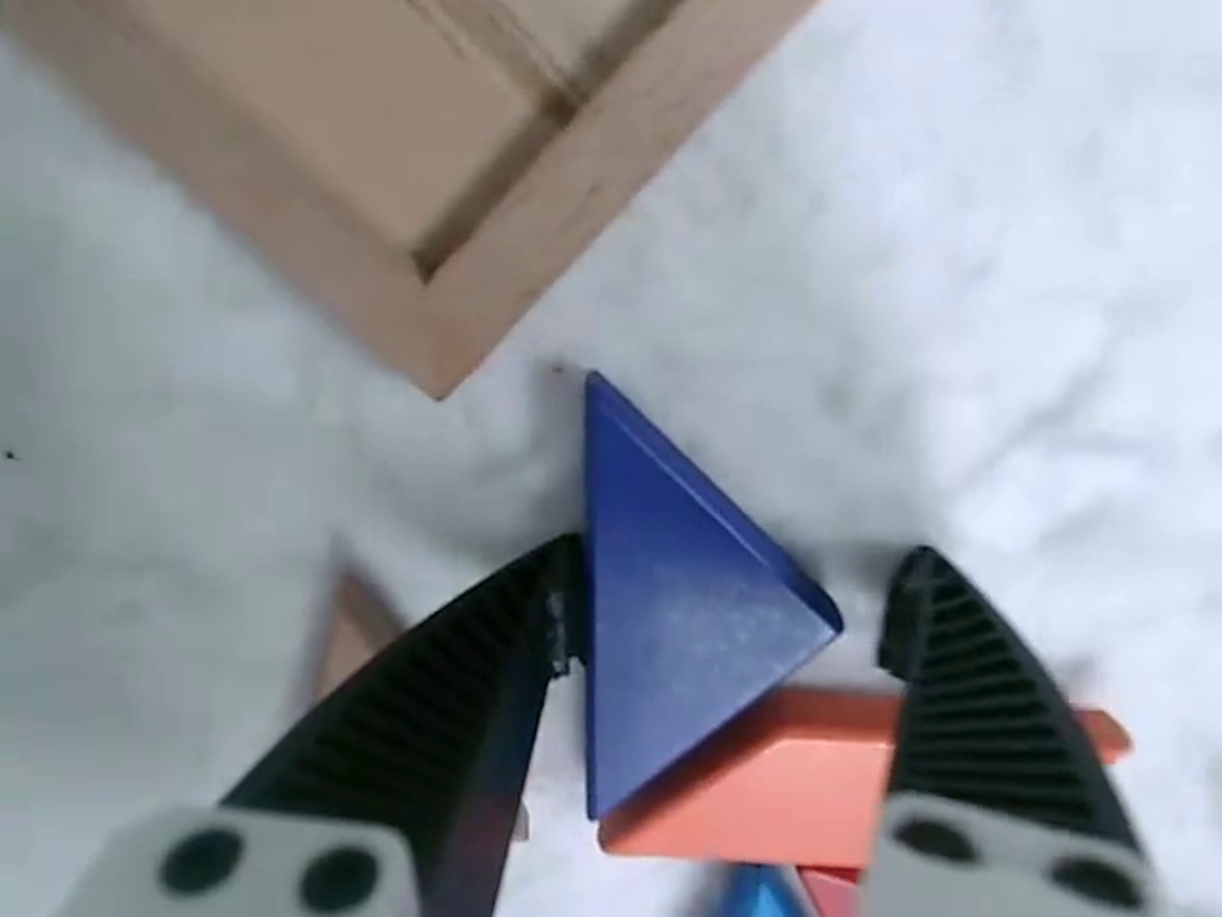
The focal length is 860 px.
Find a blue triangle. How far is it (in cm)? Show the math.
Location: (669, 593)
Edge pixels: (592, 595), (825, 595)
Apparent size = 825 - 592 = 233 px
Actual size ≈ 3.1 cm
Depth = focal length × actual size / apparent size = 860 × 3.1 / 233 = 11.4 cm
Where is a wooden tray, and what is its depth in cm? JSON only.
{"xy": [611, 174], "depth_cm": 9.6}
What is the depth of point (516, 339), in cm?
10.8
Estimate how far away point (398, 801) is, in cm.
8.3
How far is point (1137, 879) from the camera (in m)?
0.071
